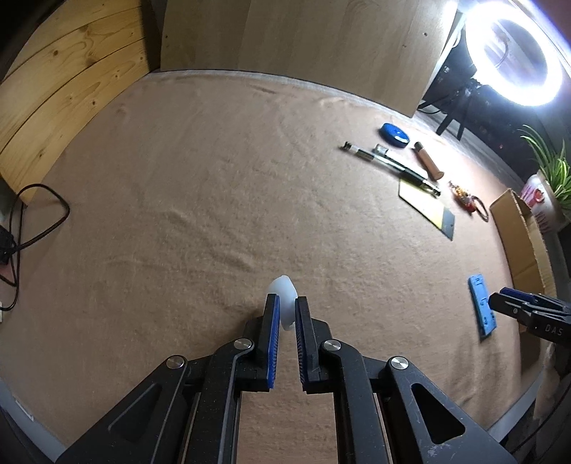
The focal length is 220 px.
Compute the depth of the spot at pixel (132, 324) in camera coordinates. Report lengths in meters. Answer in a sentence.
The spot at pixel (132, 324) has a depth from the camera of 0.117 m.

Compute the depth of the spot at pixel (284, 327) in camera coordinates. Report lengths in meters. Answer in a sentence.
The spot at pixel (284, 327) has a depth from the camera of 0.126 m.

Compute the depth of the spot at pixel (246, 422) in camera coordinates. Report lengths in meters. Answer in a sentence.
The spot at pixel (246, 422) has a depth from the camera of 0.105 m.

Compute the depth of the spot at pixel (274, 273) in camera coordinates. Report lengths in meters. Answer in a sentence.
The spot at pixel (274, 273) has a depth from the camera of 0.157 m.

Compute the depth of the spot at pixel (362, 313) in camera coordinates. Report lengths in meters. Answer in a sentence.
The spot at pixel (362, 313) has a depth from the camera of 0.155 m.

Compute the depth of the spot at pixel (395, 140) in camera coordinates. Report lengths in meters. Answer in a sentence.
The spot at pixel (395, 140) has a depth from the camera of 0.272 m.

